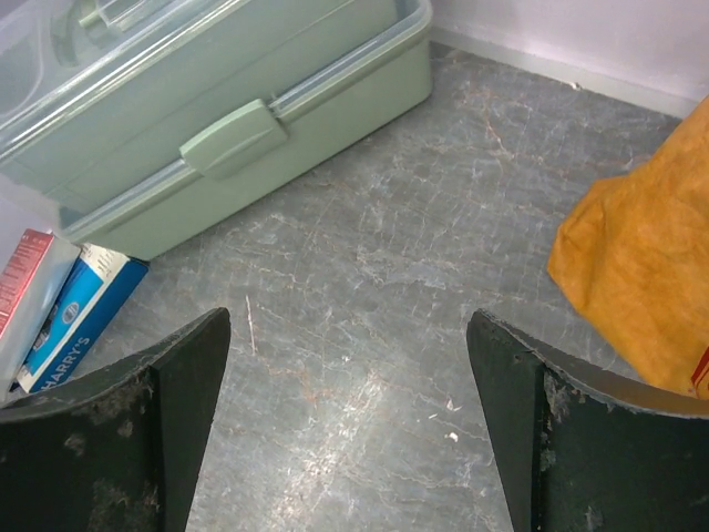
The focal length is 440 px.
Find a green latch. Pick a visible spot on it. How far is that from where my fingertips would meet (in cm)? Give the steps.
Where the fingertips would meet: at (346, 319), depth ≈ 14.9 cm
Green latch: at (247, 133), depth ≈ 41.2 cm
Ahead = object depth - fingertip depth = 41.2 - 14.9 = 26.3 cm
Right of the fingertips ≈ -9.8 cm
Down from the fingertips ≈ -14.5 cm
Distance = √(ahead² + right² + down²) = √(26.3² + (-9.8)² + (-14.5)²) = 31.6 cm
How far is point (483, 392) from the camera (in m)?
0.13
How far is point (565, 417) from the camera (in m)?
0.08
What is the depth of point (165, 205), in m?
0.46
